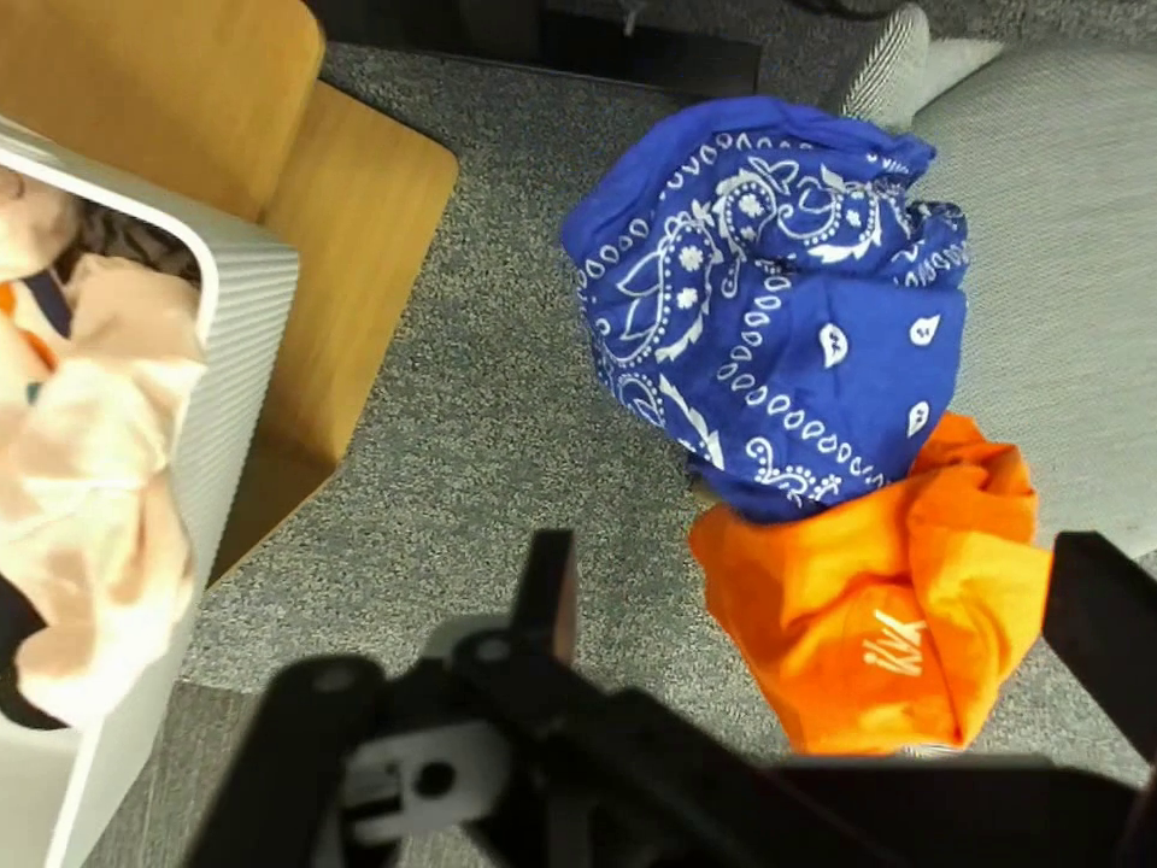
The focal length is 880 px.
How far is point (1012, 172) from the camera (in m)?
0.724
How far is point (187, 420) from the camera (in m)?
0.369
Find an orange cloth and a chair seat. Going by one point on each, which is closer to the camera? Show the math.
Orange cloth: pixel (877, 598), depth ≈ 40.6 cm
Chair seat: pixel (1108, 172), depth ≈ 72.9 cm
Comparison: 40.6 < 72.9
Closer: orange cloth
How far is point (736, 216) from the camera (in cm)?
37.6
